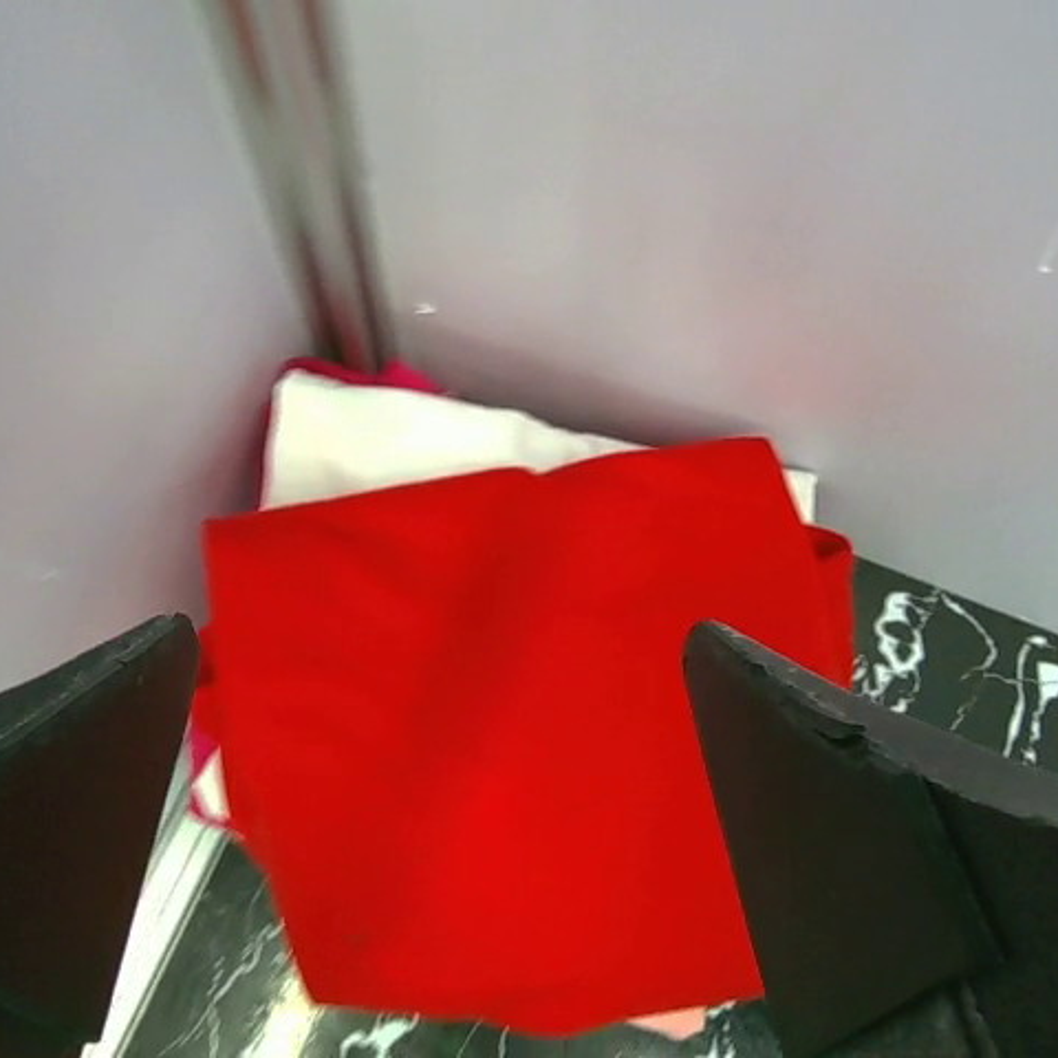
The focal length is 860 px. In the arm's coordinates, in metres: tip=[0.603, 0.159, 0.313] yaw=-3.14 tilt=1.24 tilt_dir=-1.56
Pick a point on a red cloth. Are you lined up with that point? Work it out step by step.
Red cloth: at (450, 715)
Where the gripper would land if lowered vertically: (451, 767)
Gap right in the image: about 0.000 m
Gap up in the image: about 0.019 m
Image right, in the arm's axes = (cos(yaw), sin(yaw)) = (cos(-3.14), sin(-3.14)) = (-1.000, -0.002)
Image up, in the arm's axes = (-sin(yaw), cos(yaw)) = (0.002, -1.000)
Move = gap right * image right + gap up * image up = 0.000 * (-1.000, -0.002) + 0.019 * (0.002, -1.000) = (0.000, -0.019) m
Target = tip + move = (0.603, 0.159) + (0.000, -0.019) = (0.603, 0.140) m
Length of the move = sqrt(0.000^2 + (-0.019)^2) = 0.019 m
Lined up (within 0.02 m)? 0.019 < 0.02, so yes
